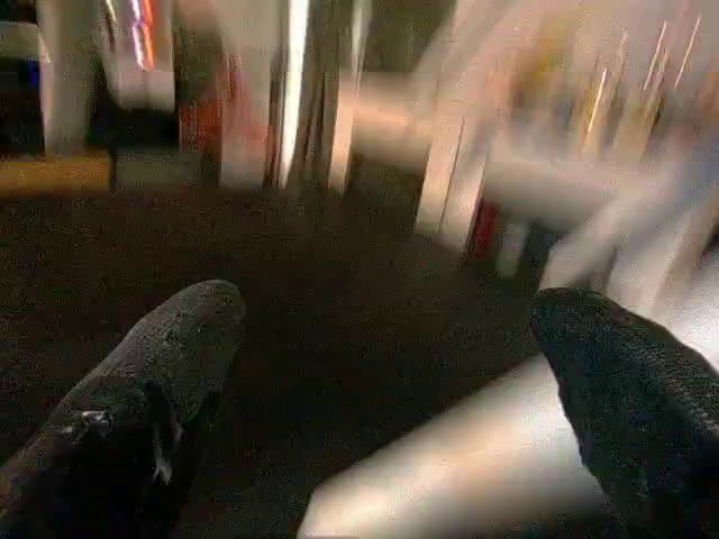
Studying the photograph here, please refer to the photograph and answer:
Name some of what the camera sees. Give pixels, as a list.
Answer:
- white leg (451, 472)

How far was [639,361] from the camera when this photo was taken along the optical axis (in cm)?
7.2
